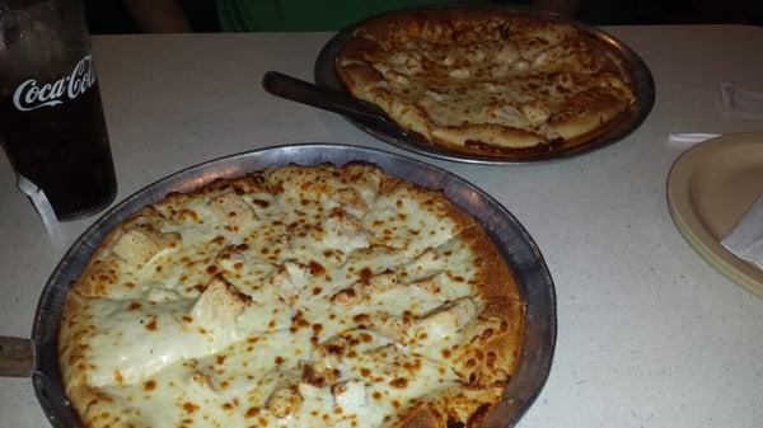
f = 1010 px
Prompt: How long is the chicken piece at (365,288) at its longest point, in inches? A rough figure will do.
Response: It's about 2 inches long.

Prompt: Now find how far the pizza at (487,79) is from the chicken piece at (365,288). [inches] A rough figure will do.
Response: That's roughly 13 inches.

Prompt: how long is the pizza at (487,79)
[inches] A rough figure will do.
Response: I'd guess 11 inches.

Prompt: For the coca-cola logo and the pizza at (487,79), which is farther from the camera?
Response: It would be the pizza.

